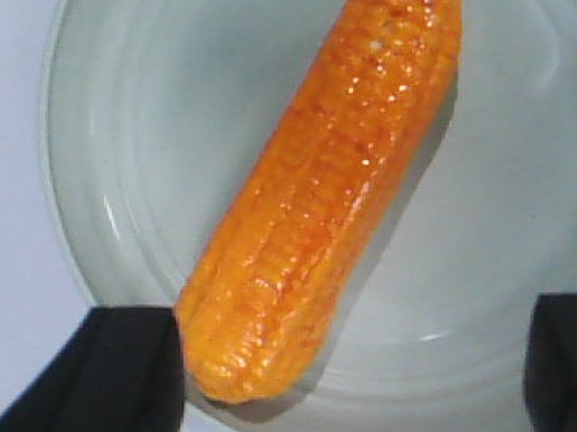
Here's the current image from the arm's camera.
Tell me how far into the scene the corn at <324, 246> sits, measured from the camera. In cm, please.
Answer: 19.9cm
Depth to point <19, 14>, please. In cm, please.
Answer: 26.4cm
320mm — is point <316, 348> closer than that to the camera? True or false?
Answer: true
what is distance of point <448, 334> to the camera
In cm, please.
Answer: 22.7cm
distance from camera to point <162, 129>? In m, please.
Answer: 0.244m
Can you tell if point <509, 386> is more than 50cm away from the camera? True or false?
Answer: false
